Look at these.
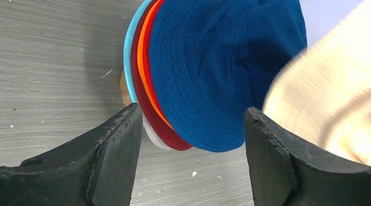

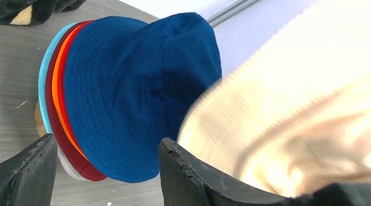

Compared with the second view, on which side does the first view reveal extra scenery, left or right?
left
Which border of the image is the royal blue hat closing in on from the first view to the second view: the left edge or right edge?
left edge
